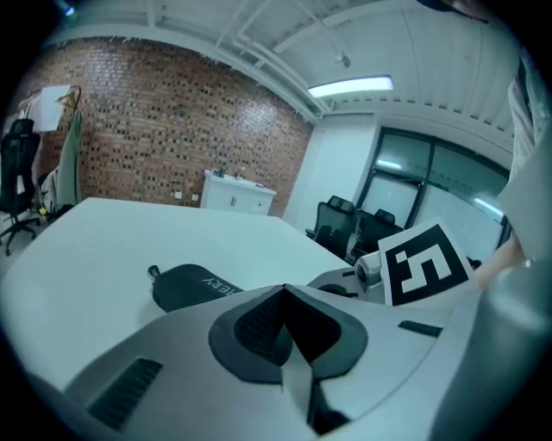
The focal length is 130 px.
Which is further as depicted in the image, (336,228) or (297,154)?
(297,154)

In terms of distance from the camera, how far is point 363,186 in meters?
2.00

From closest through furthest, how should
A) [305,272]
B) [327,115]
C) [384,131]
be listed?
[305,272]
[384,131]
[327,115]

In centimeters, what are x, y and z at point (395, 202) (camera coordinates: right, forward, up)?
(182.4, 169.7, 29.2)

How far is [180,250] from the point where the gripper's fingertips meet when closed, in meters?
0.24

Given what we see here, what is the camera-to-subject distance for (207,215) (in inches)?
16.20

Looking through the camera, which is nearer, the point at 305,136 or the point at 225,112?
the point at 225,112

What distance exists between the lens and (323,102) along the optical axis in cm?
178.0

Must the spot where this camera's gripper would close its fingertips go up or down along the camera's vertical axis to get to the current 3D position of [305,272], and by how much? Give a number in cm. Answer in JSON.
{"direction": "down", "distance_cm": 7.2}

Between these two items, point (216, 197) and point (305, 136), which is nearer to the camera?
point (216, 197)

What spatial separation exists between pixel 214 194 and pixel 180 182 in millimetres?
610

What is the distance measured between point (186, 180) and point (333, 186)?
2.29 metres

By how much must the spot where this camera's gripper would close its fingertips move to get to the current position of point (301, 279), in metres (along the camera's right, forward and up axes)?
(0.036, 0.162, -0.076)

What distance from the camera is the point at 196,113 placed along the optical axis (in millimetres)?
1221

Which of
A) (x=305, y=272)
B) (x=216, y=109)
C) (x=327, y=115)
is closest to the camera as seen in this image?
(x=305, y=272)

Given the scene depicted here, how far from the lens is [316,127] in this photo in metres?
2.40

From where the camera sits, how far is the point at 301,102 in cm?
199.3

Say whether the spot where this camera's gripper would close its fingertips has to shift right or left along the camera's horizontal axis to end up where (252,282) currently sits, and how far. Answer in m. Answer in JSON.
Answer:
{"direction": "left", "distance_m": 0.061}

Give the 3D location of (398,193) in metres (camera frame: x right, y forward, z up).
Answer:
(1.875, 1.654, 0.443)

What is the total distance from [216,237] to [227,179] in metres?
1.36

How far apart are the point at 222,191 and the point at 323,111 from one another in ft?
7.75

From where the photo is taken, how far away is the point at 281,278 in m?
0.26

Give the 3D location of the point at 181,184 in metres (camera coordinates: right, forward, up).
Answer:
(-1.374, 1.513, 0.500)

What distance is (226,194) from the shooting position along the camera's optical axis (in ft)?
5.08

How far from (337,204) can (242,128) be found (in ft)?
5.73

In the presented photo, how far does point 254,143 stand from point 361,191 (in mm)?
1967

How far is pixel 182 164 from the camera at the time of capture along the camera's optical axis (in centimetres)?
141.9
